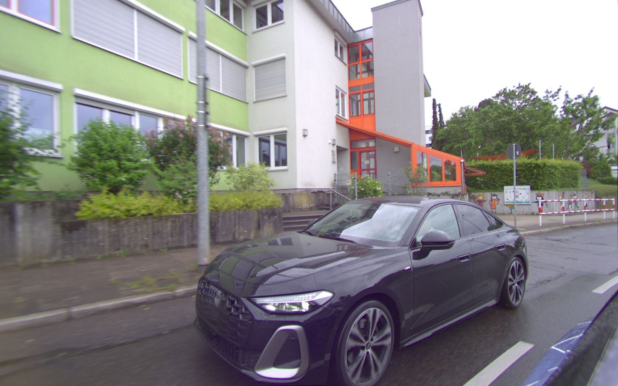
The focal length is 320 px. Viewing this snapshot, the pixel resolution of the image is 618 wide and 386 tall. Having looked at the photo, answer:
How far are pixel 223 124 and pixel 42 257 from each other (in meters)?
9.05

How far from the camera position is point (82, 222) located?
20.3 ft

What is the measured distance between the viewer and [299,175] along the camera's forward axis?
14.2m

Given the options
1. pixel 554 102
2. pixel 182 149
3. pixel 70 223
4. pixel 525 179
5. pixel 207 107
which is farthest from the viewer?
pixel 554 102

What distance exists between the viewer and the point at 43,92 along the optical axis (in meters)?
8.23

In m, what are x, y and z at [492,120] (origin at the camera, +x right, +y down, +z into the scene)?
(23.96, -8.47, 40.79)

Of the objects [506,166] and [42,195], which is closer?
[42,195]

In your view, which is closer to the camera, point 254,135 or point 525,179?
point 254,135

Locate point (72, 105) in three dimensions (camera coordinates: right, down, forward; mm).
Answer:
(-7065, -2471, 9724)

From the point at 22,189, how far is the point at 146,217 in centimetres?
257

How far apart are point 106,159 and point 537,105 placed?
145 ft

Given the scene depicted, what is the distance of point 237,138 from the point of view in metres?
15.8

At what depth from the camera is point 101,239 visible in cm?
641

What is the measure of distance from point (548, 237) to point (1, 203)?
13.9 meters

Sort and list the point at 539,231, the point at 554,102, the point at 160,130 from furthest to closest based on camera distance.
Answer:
the point at 554,102 → the point at 539,231 → the point at 160,130

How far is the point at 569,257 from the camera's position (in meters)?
7.20

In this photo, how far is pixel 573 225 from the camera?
1269 cm

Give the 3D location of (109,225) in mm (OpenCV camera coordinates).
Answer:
(-3959, 702, 6492)

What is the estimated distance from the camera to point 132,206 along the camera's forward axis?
6836 millimetres

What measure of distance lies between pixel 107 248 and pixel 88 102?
4919 mm

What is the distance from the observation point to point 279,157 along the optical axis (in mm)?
17972

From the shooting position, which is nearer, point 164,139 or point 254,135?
point 164,139

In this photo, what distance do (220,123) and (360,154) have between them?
9233 millimetres
